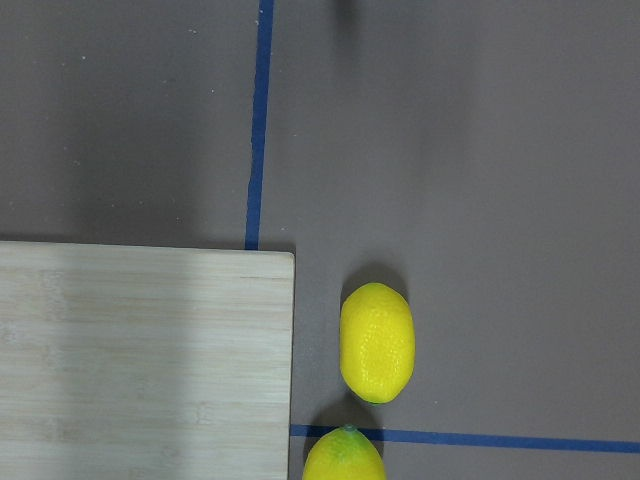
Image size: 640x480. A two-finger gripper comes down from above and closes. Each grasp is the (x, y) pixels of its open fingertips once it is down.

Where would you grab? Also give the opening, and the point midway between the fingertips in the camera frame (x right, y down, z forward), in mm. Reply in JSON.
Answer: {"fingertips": [[324, 338], [424, 337]], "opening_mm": 73, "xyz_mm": [39, 72, 335]}

